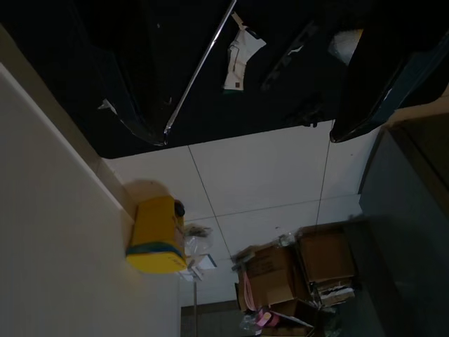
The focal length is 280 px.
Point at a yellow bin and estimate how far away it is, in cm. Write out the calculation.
Location: (155, 250)
Edge pixels: (132, 236), (182, 233)
Span in pixels = √((182 - 132)² + (236 - 233)²) = 50 px
True span ≈ 18.2 cm
Depth = focal length · true span / span in pixels = 280 · 18.2 / 50 = 101.9 cm
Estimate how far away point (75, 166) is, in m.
0.80
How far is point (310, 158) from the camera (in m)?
0.97
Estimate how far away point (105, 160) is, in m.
0.91
